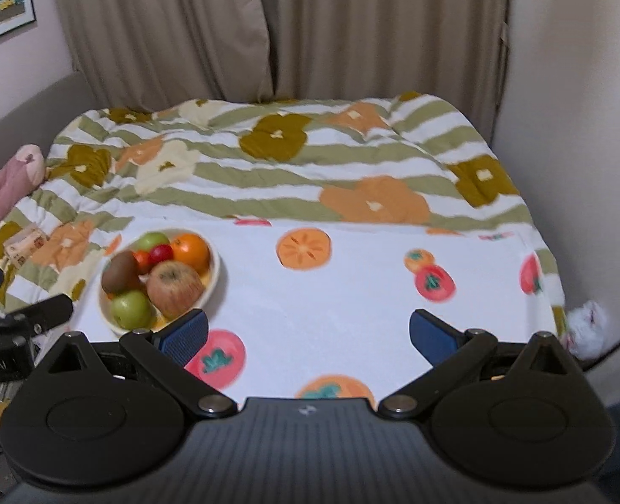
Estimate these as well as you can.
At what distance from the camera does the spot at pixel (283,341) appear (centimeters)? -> From the lens, the spot at pixel (283,341) is about 37.2 cm away.
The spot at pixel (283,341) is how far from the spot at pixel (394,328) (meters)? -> The spot at pixel (283,341) lies at a distance from the spot at pixel (394,328) of about 0.137 m.
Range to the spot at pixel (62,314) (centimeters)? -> The range from the camera to the spot at pixel (62,314) is 14.7 cm.
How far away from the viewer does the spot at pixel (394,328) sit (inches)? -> From where the picture was taken, the spot at pixel (394,328) is about 14.8 in away.
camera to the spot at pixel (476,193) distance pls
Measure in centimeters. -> The spot at pixel (476,193) has a depth from the camera of 80.7 cm.
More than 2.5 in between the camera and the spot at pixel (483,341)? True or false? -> true
